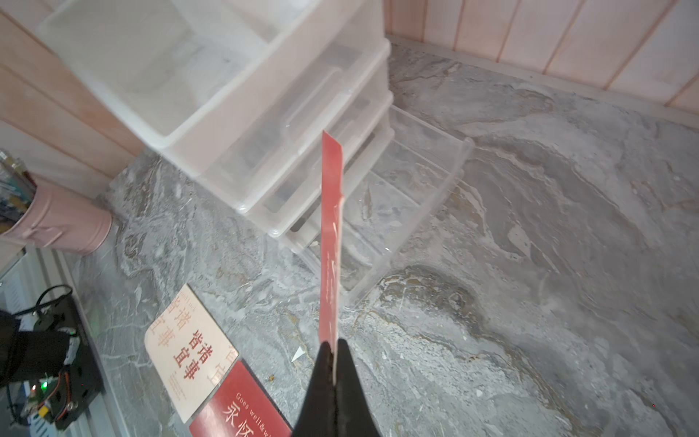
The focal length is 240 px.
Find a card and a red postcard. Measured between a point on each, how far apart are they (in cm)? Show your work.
Card: at (193, 354), depth ≈ 34.0 cm
Red postcard: at (239, 413), depth ≈ 29.6 cm
Offset in the image plane ≈ 9.2 cm
Depth offset = 34.0 − 29.6 = 4.4 cm
Straight-line distance = √(offset in the image plane² + depth offset²) = √(9.2² + 4.4²) = 10.2 cm
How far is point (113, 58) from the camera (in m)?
0.224
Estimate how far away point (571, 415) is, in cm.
22.4
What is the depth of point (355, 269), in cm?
32.5
